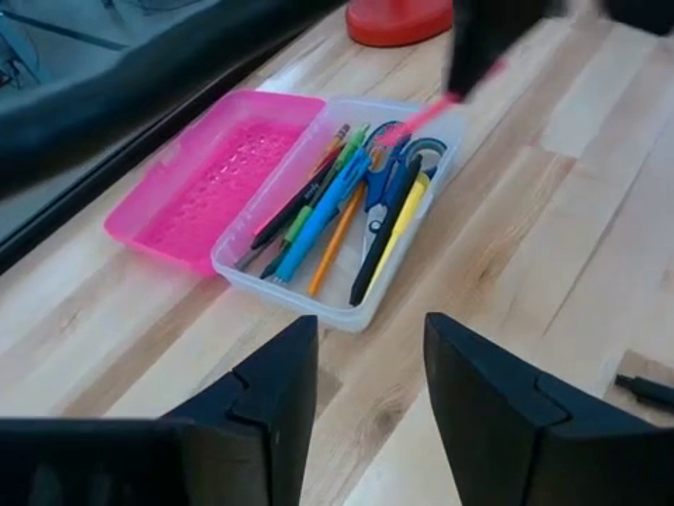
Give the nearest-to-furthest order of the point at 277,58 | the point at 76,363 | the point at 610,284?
the point at 610,284 → the point at 76,363 → the point at 277,58

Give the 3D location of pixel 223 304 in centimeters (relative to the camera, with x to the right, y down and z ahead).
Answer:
(-9.0, 4.1, 35.9)

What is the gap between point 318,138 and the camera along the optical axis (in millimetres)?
415

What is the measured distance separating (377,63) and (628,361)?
407mm

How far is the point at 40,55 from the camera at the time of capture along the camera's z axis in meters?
2.971

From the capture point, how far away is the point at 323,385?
300 mm

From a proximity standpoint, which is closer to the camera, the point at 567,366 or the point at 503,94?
the point at 567,366

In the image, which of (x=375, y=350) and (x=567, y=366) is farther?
(x=375, y=350)

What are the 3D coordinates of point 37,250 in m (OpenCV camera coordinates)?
(-0.302, -0.002, 0.451)

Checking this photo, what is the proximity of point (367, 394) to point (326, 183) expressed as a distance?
0.179 meters

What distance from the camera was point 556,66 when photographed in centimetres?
45.4

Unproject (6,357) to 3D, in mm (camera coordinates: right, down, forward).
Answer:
(-277, 88, 373)

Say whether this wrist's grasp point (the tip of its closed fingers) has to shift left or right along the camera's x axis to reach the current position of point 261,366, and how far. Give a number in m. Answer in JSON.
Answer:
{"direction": "left", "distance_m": 0.021}

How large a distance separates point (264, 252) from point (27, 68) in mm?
3011

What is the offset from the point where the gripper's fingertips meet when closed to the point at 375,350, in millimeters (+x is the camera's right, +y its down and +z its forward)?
(17, 46, 198)

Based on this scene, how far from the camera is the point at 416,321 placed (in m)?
0.314

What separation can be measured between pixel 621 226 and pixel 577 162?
0.072 metres

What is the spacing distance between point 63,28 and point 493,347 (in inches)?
156.28

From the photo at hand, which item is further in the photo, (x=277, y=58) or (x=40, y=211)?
(x=277, y=58)

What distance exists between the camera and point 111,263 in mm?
417

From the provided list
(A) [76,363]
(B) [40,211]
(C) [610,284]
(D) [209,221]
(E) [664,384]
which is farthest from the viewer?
(B) [40,211]

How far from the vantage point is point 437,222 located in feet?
1.197

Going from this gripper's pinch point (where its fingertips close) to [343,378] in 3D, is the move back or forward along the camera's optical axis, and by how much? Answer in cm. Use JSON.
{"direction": "forward", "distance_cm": 19.0}

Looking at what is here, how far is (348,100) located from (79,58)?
10.092 feet

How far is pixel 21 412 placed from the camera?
1.101 ft

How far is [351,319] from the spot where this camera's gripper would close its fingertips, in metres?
0.186

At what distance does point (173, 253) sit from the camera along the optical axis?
40.1 cm
